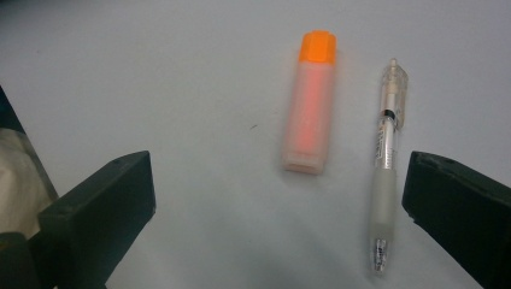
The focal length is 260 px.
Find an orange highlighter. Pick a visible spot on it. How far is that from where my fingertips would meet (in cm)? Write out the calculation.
Where the fingertips would meet: pixel (275, 159), depth ~ 11.2 cm
Orange highlighter: pixel (310, 101), depth ~ 16.4 cm
Forward = object depth - fingertip depth = 16.4 - 11.2 = 5.2 cm
Right of the fingertips ~ 2.6 cm
Down from the fingertips ~ -3.3 cm
Total distance = sqrt(forward**2 + right**2 + down**2) = sqrt(5.2**2 + 2.6**2 + (-3.3)**2) = 6.7 cm
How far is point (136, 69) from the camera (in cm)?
21.6
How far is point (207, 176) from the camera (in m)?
0.16
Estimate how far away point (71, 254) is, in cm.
5.4
